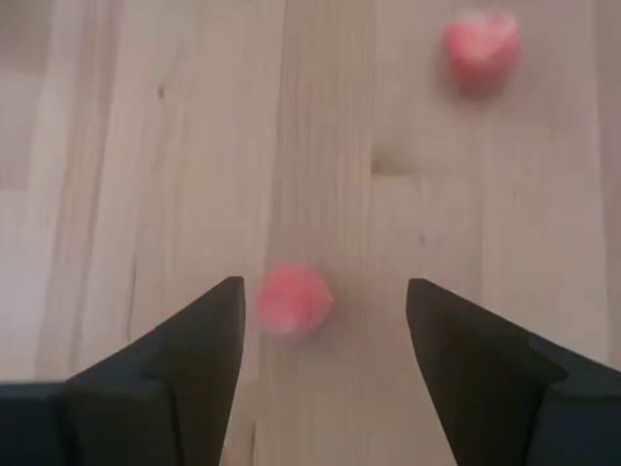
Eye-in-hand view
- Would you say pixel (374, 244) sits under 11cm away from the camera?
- No
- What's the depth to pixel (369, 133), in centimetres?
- 19.4cm
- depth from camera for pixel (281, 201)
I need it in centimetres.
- 19.6cm
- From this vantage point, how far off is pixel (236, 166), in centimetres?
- 20.2cm
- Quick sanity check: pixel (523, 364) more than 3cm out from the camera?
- Yes
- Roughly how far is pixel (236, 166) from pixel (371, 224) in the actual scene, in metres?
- 0.071m
